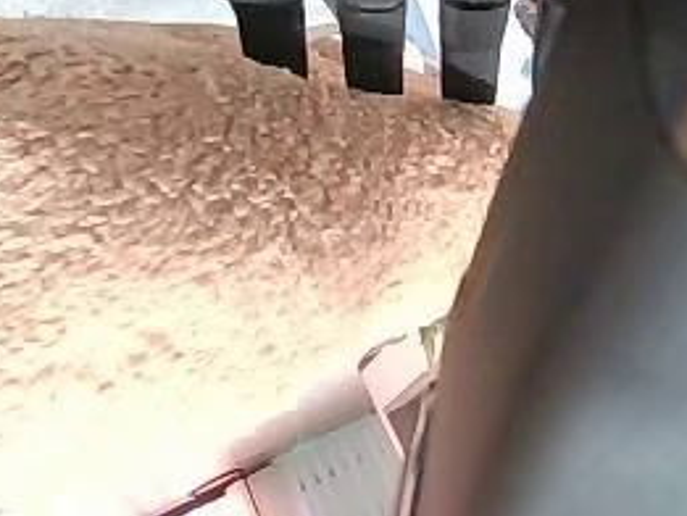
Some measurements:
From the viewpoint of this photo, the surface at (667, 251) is 5.4 cm away.
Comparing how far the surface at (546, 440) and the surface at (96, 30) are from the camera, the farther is the surface at (96, 30).
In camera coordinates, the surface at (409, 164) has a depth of 14.0 cm.
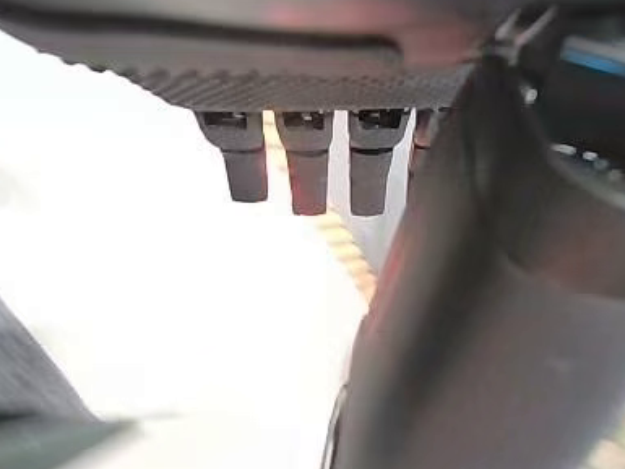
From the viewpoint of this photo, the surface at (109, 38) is 6.1 cm away.
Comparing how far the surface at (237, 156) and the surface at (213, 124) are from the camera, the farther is the surface at (237, 156).
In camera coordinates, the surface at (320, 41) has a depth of 5.6 cm.
